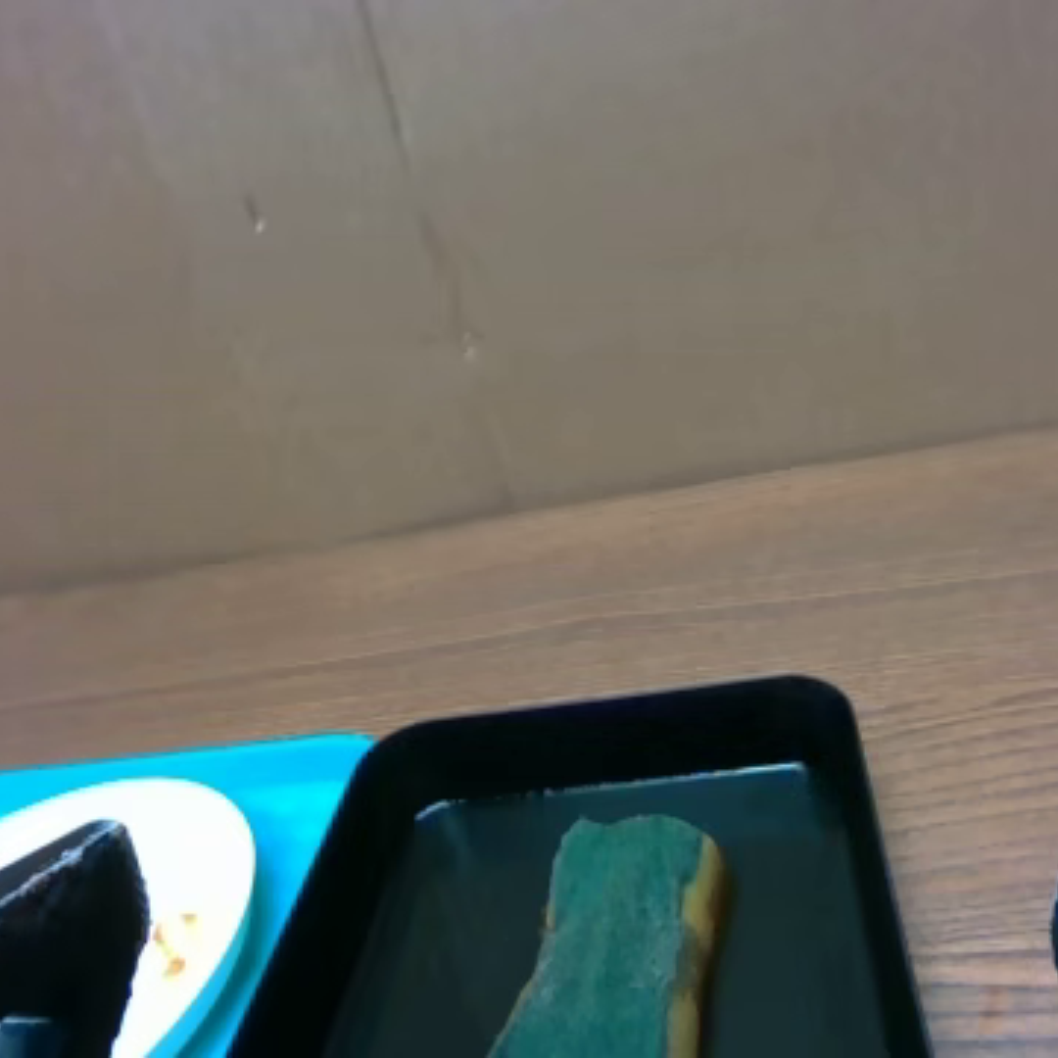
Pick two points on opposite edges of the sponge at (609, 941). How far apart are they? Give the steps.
True size ≈ 5.0 cm
Edge pixels: (545, 931), (710, 959)
Apparent size = √((710 − 545)² + (959 − 931)²) = 167 px
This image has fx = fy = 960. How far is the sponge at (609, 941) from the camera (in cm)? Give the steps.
Depth = focal length × true size ÷ apparent size = 960 × 5.0 ÷ 167 = 28.7 cm
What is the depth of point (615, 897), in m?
0.293
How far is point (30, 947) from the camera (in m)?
0.077
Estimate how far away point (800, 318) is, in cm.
57.5
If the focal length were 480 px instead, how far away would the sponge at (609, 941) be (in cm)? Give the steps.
Depth = focal length × true size ÷ apparent size = 480 × 5.0 ÷ 167 = 14.4 cm
